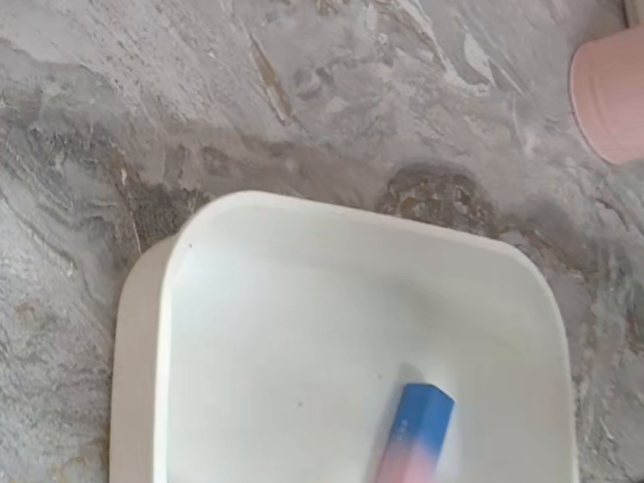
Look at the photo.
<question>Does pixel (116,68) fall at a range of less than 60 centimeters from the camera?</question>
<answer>Yes.</answer>
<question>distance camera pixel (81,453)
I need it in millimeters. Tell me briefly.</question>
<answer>From the lens, pixel (81,453) is about 283 millimeters away.</answer>
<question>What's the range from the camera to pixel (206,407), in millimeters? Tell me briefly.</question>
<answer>In camera coordinates, pixel (206,407) has a depth of 328 millimeters.</answer>
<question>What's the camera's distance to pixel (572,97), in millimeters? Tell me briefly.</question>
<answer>The distance from the camera to pixel (572,97) is 575 millimeters.</answer>
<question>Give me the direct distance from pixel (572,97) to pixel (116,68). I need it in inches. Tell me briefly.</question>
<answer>distance from pixel (572,97) to pixel (116,68) is roughly 14.6 inches</answer>
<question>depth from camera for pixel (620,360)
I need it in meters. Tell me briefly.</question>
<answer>The range from the camera to pixel (620,360) is 0.563 meters.</answer>
